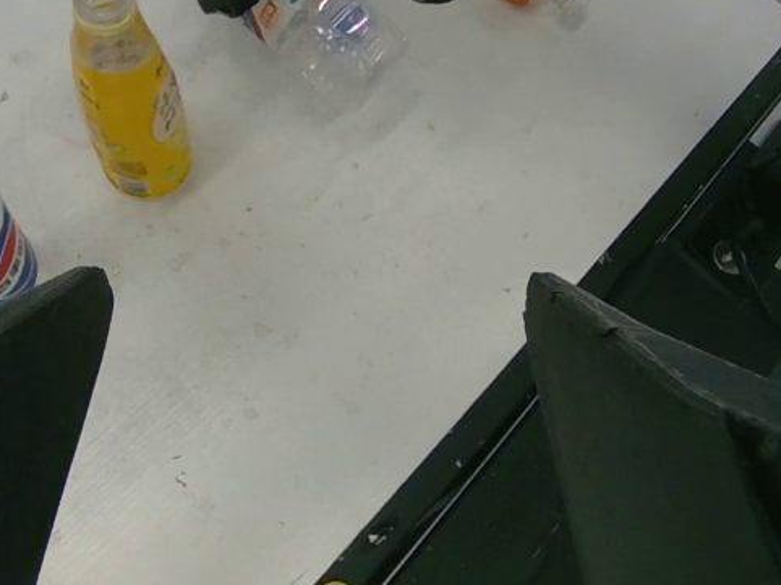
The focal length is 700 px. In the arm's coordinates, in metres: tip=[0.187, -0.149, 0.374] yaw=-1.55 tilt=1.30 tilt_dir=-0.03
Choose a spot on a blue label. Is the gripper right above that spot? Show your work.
Blue label: pixel (7, 277)
Spot straight below the gripper: (233, 437)
Gap right in the picture ≈ -0.137 m
Gap up in the picture ≈ 0.073 m
Picture right, in the arm's axes = (cos(yaw), sin(yaw)) = (cos(-1.55), sin(-1.55)) = (0.021, -1.000)
Picture up, in the arm's axes = (-sin(yaw), cos(yaw)) = (1.000, 0.021)
Move = gap right * picture right + gap up * picture up = -0.137 * (0.021, -1.000) + 0.073 * (1.000, 0.021) = (0.070, 0.139) m
New position = tip + move = (0.187, -0.149) + (0.070, 0.139) = (0.257, -0.010) m
Distance to move = sqrt(0.070^2 + 0.139^2) = 0.156 m
Lined up (within 0.02 m)? 0.156 >= 0.02, so no
